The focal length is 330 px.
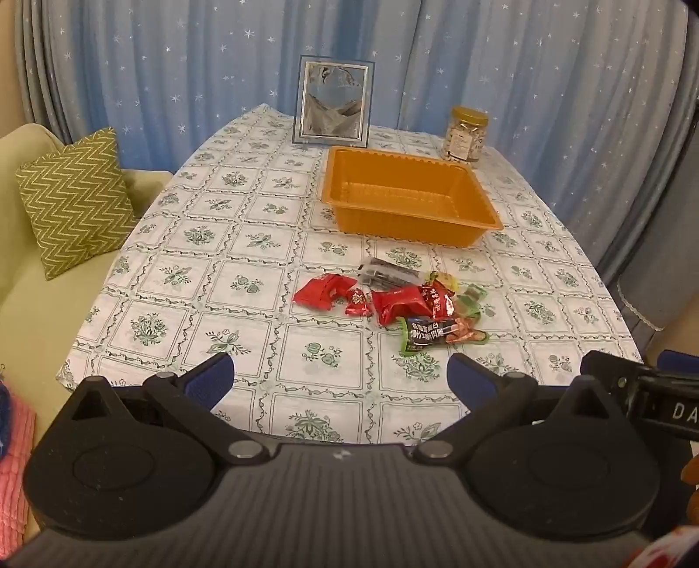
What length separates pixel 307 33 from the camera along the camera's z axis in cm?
75.8

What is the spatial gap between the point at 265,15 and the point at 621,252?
5.611 feet

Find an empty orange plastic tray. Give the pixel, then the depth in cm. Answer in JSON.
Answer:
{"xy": [411, 197], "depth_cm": 59.4}

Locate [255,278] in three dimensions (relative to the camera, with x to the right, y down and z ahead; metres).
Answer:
(-0.109, 0.002, 0.404)

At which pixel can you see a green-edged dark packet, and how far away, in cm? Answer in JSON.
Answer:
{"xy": [437, 334], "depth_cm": 34.2}

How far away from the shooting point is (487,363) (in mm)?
341

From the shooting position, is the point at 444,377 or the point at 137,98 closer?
the point at 444,377

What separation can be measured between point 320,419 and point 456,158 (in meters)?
0.691

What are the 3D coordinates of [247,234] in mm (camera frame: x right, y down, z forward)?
(-138, -62, 464)

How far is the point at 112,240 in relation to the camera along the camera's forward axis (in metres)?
0.845

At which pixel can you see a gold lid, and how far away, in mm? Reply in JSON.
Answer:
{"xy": [469, 115], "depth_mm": 666}

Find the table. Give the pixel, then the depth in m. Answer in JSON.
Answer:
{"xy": [245, 271], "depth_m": 0.408}

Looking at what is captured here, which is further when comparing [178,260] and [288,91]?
[288,91]

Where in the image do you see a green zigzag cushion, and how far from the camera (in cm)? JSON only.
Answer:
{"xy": [77, 201], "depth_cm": 73.2}

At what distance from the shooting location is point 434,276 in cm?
42.7

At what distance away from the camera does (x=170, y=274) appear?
0.391m

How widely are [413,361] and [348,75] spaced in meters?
0.642

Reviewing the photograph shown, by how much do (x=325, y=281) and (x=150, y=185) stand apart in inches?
34.86

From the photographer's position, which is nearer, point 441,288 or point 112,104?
point 441,288

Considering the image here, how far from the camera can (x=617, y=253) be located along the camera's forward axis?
3.691 ft

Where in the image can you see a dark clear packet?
(387,271)

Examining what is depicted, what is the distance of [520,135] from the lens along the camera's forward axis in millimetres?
968

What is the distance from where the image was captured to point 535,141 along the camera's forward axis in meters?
0.968
